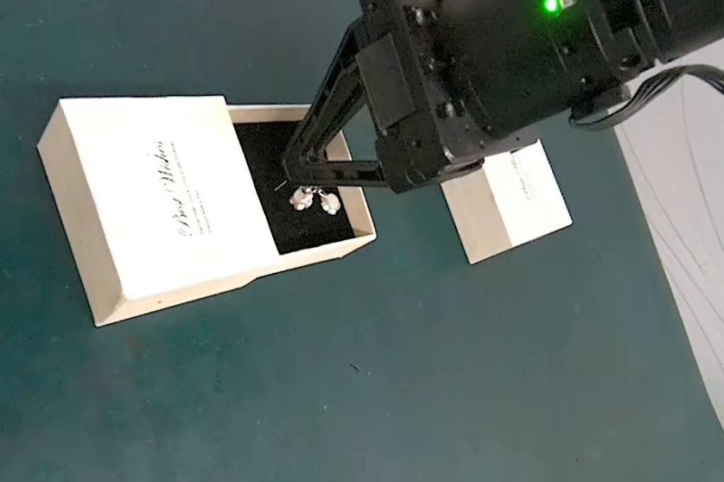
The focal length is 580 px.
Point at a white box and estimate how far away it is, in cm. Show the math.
Position in the image: (145, 159)
Edges: (178, 97), (235, 288)
Size in the image = sqrt((235 - 178)**2 + (288 - 97)**2) = 199 px
Actual size ~ 8.1 cm
Depth = focal length * actual size / size in the image = 580 * 8.1 / 199 = 23.6 cm
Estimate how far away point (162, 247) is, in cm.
22.8
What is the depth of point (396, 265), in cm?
35.8
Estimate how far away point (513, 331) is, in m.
0.42
